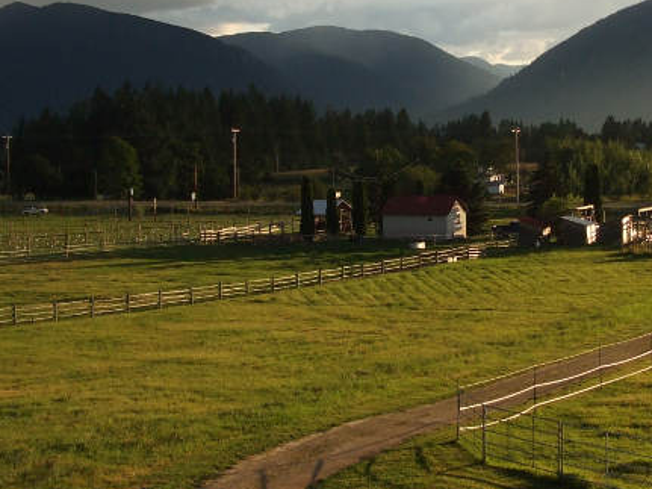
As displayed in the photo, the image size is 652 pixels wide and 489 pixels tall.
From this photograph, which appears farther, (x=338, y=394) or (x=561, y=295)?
(x=561, y=295)

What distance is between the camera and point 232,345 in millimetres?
41983

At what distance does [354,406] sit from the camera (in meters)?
31.0

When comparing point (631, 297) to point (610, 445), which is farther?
point (631, 297)

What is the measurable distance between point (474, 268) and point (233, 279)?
1788 cm

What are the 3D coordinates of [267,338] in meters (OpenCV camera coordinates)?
(-2.63, 4.24, 43.69)

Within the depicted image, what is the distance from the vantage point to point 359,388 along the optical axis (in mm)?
33352

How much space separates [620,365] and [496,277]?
28.2 metres

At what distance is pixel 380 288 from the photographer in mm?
60998

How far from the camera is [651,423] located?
27.9 meters

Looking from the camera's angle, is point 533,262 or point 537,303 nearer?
point 537,303

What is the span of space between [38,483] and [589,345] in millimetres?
25343

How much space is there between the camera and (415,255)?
7678 centimetres

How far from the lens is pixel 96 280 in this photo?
64662 mm

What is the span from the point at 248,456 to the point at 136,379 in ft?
34.8

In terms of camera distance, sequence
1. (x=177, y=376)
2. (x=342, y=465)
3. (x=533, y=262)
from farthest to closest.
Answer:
(x=533, y=262) > (x=177, y=376) > (x=342, y=465)

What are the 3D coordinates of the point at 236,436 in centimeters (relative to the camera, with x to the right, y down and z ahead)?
(-251, 547, 2768)

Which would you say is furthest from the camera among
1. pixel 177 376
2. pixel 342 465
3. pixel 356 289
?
pixel 356 289

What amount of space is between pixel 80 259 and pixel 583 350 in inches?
1963

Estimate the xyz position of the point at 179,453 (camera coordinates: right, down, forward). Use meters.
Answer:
(-3.90, 5.59, 26.18)

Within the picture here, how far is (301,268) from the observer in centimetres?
7143

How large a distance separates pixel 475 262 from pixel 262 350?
120 ft

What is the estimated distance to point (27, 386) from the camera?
3411 centimetres
